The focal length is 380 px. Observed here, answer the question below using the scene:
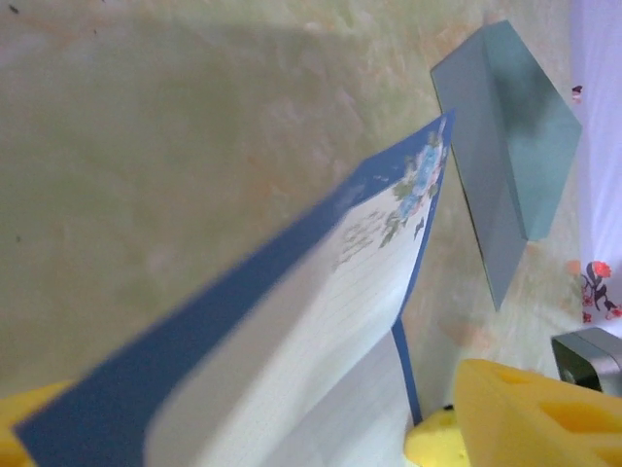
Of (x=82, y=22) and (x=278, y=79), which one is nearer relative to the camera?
(x=82, y=22)

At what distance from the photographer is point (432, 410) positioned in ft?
0.85

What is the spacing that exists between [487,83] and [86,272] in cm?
33.3

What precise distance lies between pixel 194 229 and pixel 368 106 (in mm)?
121

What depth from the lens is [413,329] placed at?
239 mm

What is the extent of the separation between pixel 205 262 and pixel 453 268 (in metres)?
0.20

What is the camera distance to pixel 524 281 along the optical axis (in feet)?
1.32

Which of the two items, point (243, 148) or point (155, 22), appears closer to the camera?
point (155, 22)

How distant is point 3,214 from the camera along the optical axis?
0.10m

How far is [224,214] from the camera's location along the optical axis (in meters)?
0.14

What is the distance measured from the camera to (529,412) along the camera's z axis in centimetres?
6.6

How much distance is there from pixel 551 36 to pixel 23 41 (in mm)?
566

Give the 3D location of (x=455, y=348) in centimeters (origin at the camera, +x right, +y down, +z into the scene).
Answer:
(10.7, 8.6, 28.3)

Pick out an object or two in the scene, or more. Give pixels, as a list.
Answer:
- sheet (321, 322)

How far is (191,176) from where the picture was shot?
0.13 meters

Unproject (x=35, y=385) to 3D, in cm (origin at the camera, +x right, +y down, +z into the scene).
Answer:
(-7.3, 4.1, 10.1)

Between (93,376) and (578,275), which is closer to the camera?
(93,376)

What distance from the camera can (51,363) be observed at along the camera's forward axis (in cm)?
10.3
